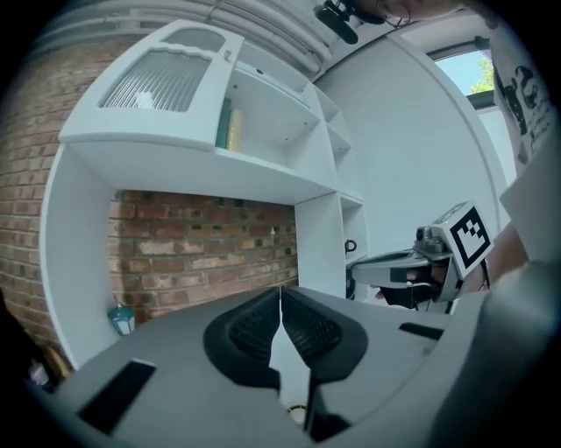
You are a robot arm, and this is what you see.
1. Which of the surface at (372, 266) and the surface at (165, 291) is at the front, depth-wise?
The surface at (372, 266).
2. What is the Euclidean distance between the surface at (295, 212) and the surface at (278, 192)? Report lengths in inches.
7.6 inches.
3. What's the distance to the surface at (295, 212) from the camera position? Report lengths in inches.
24.7 inches.
4. Of the surface at (350, 234) and the surface at (195, 276), which is a longer way from the camera?
The surface at (350, 234).
5. If I'm looking through this camera, how far away is the surface at (184, 190)? Report lengths in inches.
14.1 inches.
6. need distance the surface at (372, 266) to the surface at (165, 291)
Report lengths in inches.
23.4 inches.
